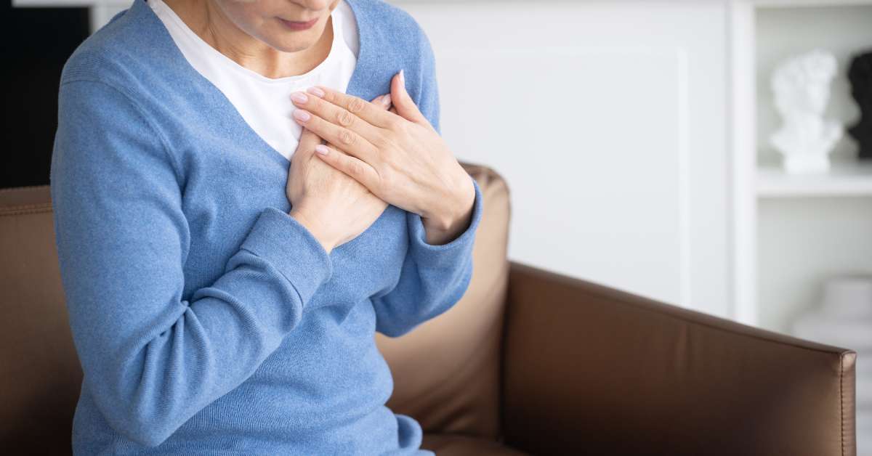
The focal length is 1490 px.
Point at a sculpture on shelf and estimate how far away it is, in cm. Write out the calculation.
Location: (805, 112)
Endpoints: (804, 172), (806, 53)
Size in the image = √((806 − 804)² + (172 − 53)²) = 119 px
True size ≈ 20.4 cm
Distance from the camera = focal length × true size / size in the image = 1490 × 20.4 / 119 = 255.4 cm
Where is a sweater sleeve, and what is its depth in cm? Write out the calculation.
Location: (147, 276)
Endpoints: (66, 82), (221, 396)
Size in the image = √((221 − 66)² + (396 − 82)²) = 350 px
True size ≈ 31.7 cm
Distance from the camera = focal length × true size / size in the image = 1490 × 31.7 / 350 = 135.0 cm
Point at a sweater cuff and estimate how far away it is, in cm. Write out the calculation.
Location: (291, 251)
Endpoints: (257, 217), (322, 283)
Size in the image = √((322 − 257)² + (283 − 217)²) = 93 px
True size ≈ 8.8 cm
Distance from the camera = focal length × true size / size in the image = 1490 × 8.8 / 93 = 141.0 cm
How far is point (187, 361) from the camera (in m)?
1.354
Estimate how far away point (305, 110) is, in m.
1.489
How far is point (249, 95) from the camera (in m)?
1.455
